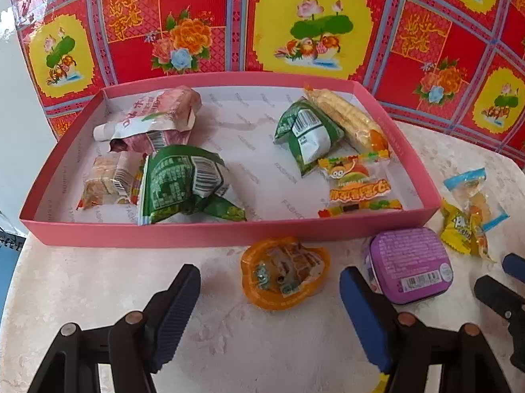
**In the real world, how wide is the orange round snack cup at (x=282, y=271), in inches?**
about 1.7 in

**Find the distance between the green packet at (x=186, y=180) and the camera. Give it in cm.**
about 11.6 cm

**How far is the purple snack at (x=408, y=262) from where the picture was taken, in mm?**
about 121 mm

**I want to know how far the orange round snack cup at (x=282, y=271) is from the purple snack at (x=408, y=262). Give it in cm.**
about 7.4 cm

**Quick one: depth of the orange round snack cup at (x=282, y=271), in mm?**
about 115 mm

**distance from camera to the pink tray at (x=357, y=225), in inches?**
about 5.0 in

